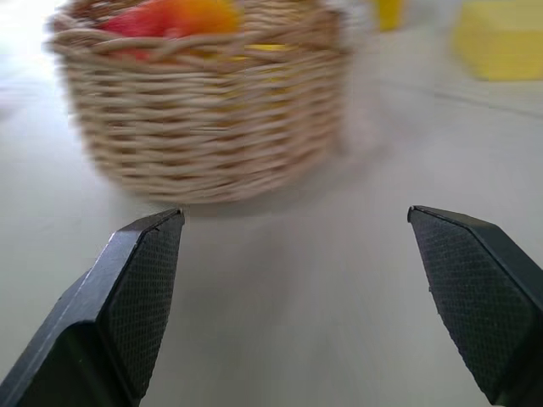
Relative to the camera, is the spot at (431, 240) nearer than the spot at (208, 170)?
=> yes
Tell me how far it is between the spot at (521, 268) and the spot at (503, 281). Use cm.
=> 0.4 centimetres
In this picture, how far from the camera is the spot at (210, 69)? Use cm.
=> 15.2 centimetres
